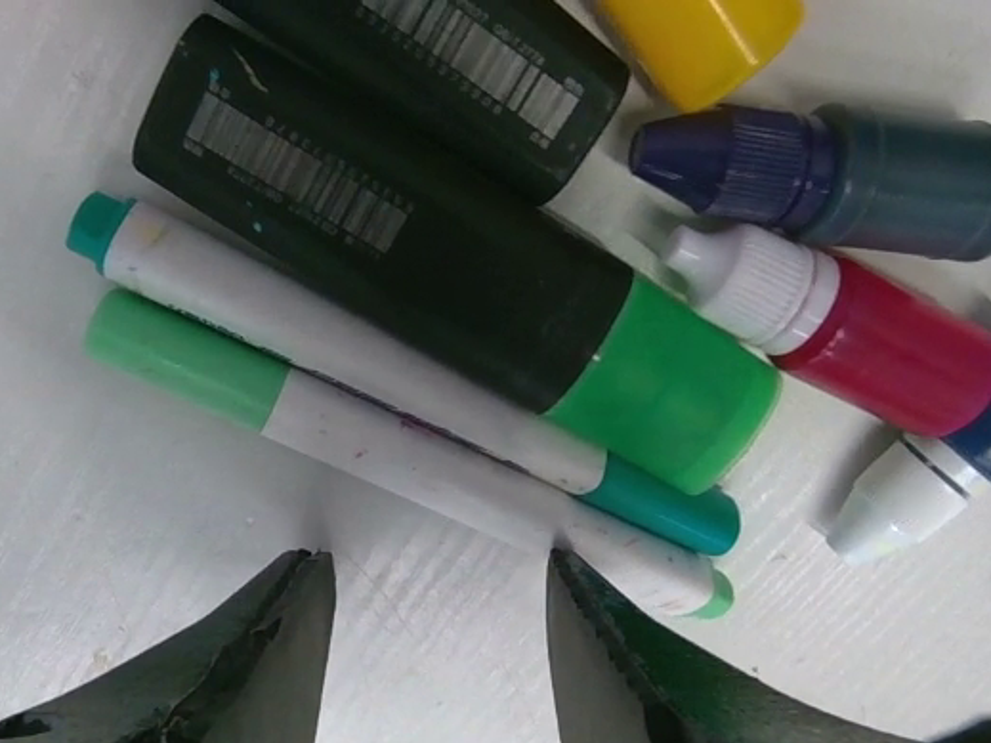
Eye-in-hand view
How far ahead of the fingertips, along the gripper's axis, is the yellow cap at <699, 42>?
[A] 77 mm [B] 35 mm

[B]

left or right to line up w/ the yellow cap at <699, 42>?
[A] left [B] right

[B]

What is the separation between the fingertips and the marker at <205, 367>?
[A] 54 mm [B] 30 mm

[A]

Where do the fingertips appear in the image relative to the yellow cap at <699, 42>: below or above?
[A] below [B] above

[A]

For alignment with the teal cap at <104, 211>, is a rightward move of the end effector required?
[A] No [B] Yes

[A]

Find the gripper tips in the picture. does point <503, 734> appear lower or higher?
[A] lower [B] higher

[A]

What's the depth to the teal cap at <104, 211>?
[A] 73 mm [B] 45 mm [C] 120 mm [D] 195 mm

[C]

